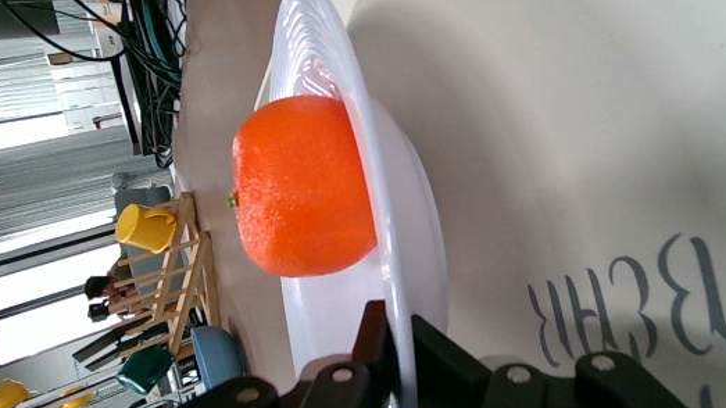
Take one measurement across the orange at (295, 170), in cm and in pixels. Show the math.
Real size ≈ 6.9 cm
Edges: (281, 100), (316, 276)
Size in the image = √((316 − 281)² + (276 − 100)²) = 179 px
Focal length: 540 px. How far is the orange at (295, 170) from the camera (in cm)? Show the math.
Depth = focal length × real size ÷ size in the image = 540 × 6.9 ÷ 179 = 20.8 cm
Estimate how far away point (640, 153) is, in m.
0.14
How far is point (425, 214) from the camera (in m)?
0.17
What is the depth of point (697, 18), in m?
0.12
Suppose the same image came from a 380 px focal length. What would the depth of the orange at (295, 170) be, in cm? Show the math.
Depth = focal length × real size ÷ size in the image = 380 × 6.9 ÷ 179 = 14.6 cm
